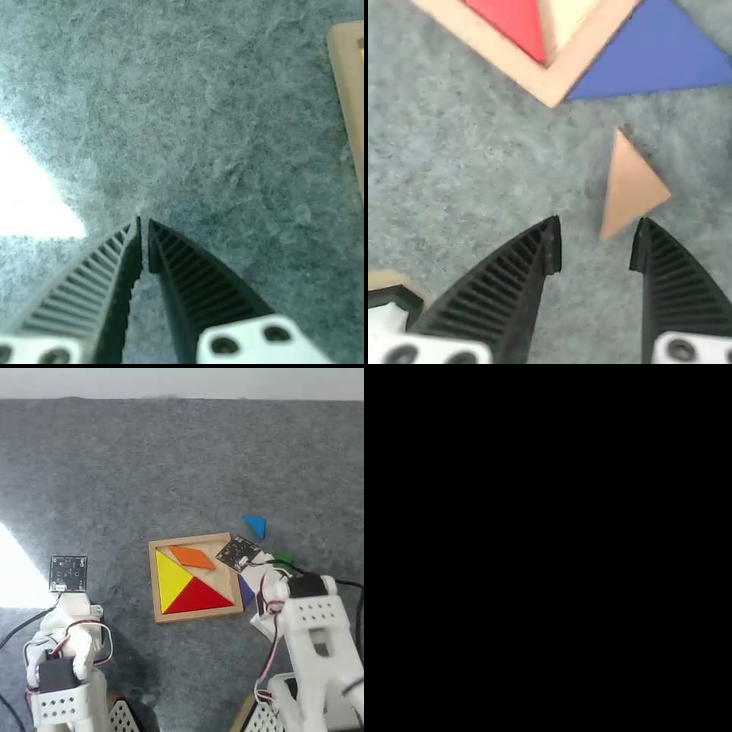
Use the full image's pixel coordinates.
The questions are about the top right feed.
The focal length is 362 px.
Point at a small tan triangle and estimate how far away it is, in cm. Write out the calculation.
Location: (631, 187)
Edge pixels: (607, 183), (670, 192)
Apparent size = √((670 − 607)² + (192 − 183)²) = 64 px
Real size ≈ 2.6 cm
Distance = focal length × real size / apparent size = 362 × 2.6 / 64 = 14.7 cm
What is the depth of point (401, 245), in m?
0.158
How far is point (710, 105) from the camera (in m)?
0.141
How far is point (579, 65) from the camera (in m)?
0.128
